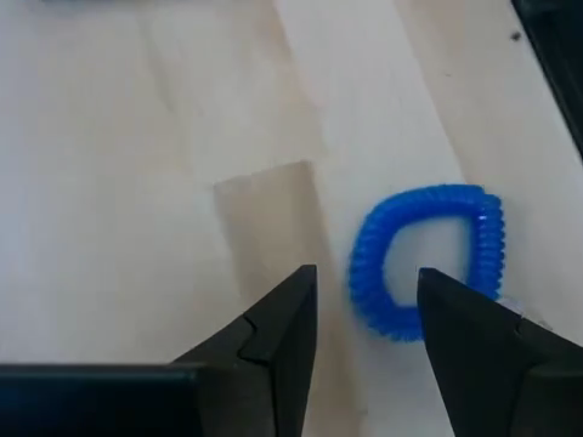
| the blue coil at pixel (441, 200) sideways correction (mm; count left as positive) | -25 |
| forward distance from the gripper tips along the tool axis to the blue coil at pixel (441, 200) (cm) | 2.3 |
